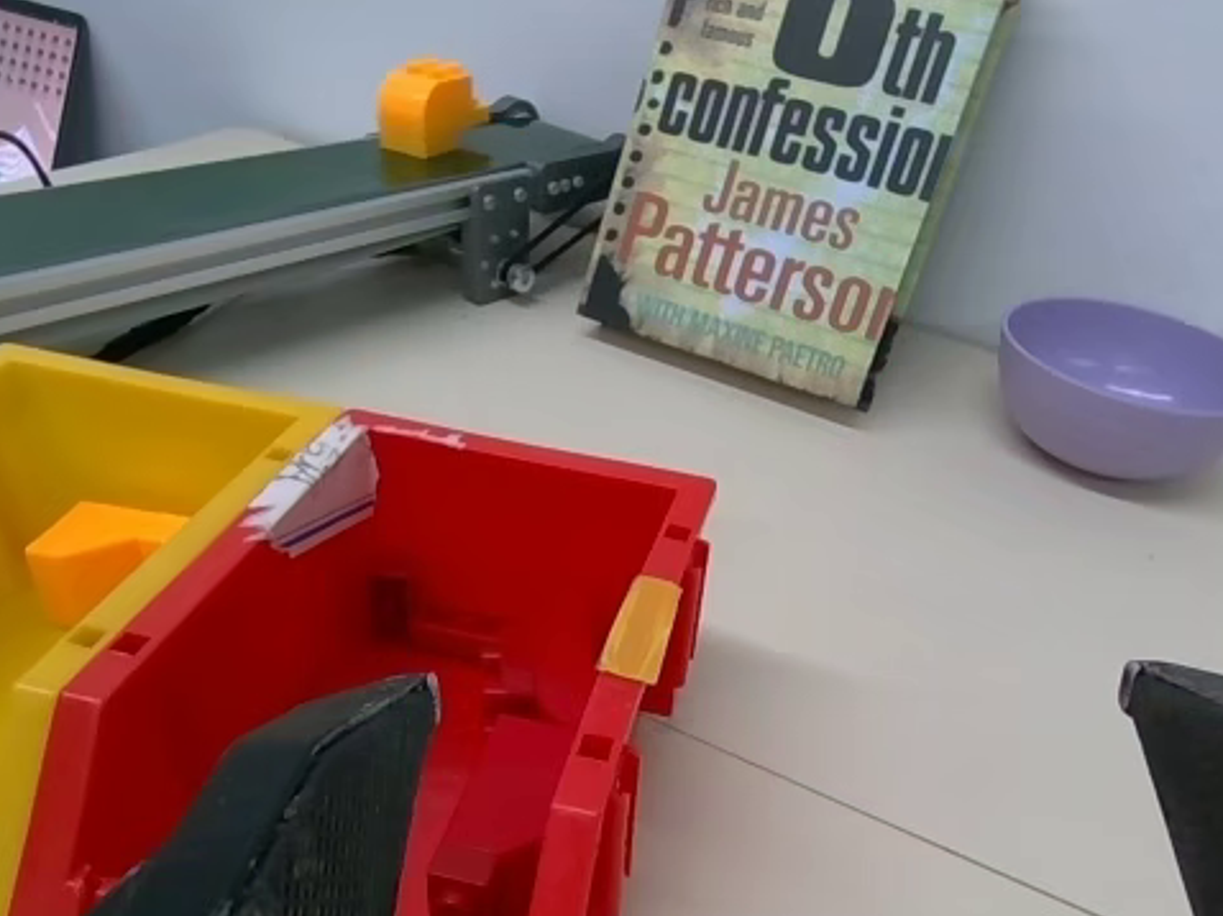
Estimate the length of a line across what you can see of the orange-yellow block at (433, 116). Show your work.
Physical size ≈ 5.1 cm
Opposite edges: (433, 60), (433, 154)
Apparent size = 154 - 60 = 94 px
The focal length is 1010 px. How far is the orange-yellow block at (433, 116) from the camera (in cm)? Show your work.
Depth = focal length × physical size / apparent size = 1010 × 5.1 / 94 = 54.8 cm
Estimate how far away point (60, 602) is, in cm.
31.7
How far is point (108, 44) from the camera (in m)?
0.827
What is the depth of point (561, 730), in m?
0.274
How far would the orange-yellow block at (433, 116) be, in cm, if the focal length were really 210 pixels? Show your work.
Depth = focal length × physical size / apparent size = 210 × 5.1 / 94 = 11.4 cm
